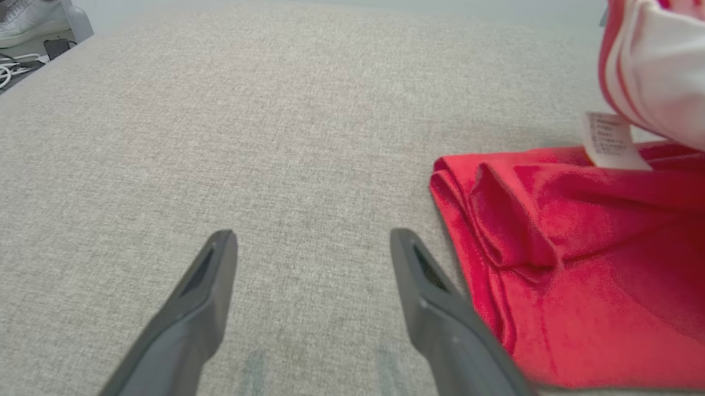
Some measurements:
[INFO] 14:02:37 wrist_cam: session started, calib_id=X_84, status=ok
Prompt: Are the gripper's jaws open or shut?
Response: The gripper's jaws are open.

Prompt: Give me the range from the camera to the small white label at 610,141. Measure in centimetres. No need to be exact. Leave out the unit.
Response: 16

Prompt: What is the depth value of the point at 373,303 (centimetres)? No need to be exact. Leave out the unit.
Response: 15

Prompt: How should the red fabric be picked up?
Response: Pinch a raised fold of the fabric between the fingers and lift it gently.

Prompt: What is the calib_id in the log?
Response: It's X_84

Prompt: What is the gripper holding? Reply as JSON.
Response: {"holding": null}

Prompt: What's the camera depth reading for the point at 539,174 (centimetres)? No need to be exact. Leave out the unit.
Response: 15

